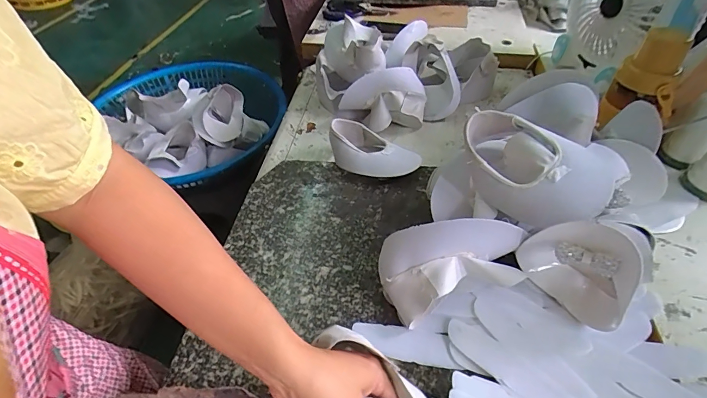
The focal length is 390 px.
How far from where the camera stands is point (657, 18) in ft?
2.29

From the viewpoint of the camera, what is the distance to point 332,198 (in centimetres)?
58.3

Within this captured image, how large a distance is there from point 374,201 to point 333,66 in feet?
1.13

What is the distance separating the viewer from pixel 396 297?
0.43m

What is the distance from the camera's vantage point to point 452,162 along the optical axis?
0.47 metres

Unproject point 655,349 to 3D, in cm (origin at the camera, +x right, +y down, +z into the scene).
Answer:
(31.6, 15.7, 41.2)

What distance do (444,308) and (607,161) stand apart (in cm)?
23.5

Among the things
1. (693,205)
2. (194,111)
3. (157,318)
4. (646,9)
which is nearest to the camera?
(693,205)

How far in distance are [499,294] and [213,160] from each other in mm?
727

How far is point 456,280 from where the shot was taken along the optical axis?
422mm

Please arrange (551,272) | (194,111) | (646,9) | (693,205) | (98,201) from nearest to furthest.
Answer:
(98,201)
(551,272)
(693,205)
(646,9)
(194,111)

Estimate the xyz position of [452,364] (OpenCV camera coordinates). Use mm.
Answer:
(101, 168, 400)

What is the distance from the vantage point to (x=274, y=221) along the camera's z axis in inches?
21.85

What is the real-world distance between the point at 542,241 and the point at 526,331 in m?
0.10

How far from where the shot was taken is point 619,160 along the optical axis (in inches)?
16.81

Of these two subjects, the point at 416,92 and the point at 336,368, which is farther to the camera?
the point at 416,92

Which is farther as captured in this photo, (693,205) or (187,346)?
(693,205)

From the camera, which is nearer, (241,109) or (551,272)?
(551,272)

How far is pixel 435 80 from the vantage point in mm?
823

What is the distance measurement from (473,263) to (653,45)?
1.445 feet

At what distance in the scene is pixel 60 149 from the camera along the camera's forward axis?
0.23m

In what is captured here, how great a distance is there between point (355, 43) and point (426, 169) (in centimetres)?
29.5

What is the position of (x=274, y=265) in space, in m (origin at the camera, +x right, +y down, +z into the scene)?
(-0.101, 0.085, 0.503)
